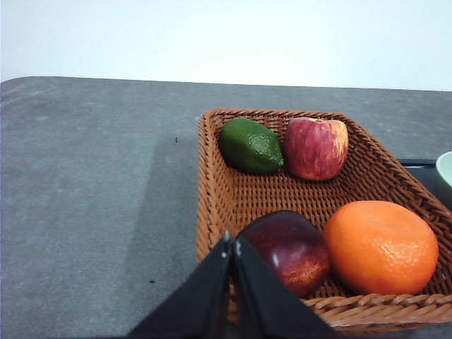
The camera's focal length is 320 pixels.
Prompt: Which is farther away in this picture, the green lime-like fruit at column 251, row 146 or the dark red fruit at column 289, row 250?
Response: The green lime-like fruit.

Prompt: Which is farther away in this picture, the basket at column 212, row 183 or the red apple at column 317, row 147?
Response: The red apple.

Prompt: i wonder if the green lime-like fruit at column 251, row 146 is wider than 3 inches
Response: No.

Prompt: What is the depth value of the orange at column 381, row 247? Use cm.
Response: Roughly 21.1 centimeters.

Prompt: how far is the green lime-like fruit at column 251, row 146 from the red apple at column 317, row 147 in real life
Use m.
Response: Roughly 0.070 meters.

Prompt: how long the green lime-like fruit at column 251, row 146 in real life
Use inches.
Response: Roughly 3.1 inches.

